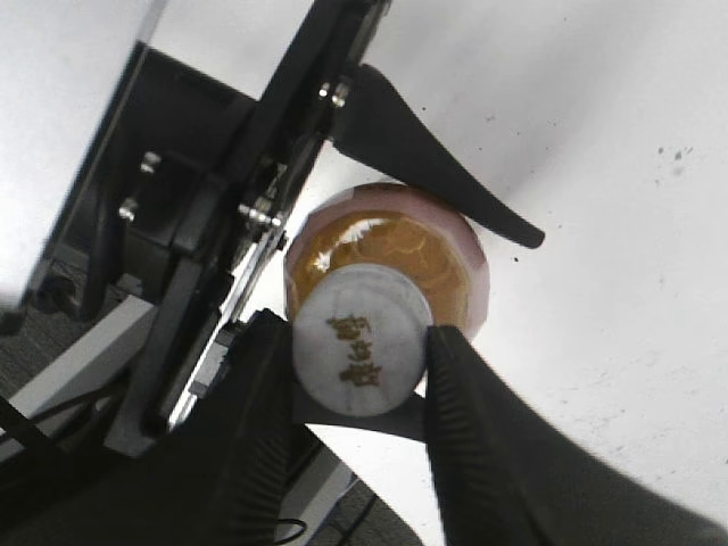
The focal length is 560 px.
Q: I'd like to know which is nearer the camera: the white-grey cap located at (358, 346) or the spot at pixel (165, 46).
A: The white-grey cap located at (358, 346)
Q: Is the spot at pixel (360, 83) nearer the camera than the spot at pixel (664, 474) is?
A: Yes
Q: Estimate the camera's range to the spot at pixel (394, 159).
A: 15.3 cm
Q: Tell me if the spot at pixel (321, 250) is farther away than the spot at pixel (308, 190).
A: No
Q: Would the spot at pixel (534, 240) be more than 38 cm from the camera in this shot?
A: No
Q: Straight-line distance, the white-grey cap located at (358, 346) to the spot at pixel (308, 190)?
A: 23.4 cm
Q: The spot at pixel (394, 159) to the spot at pixel (321, 250), how far?
A: 3.2 cm
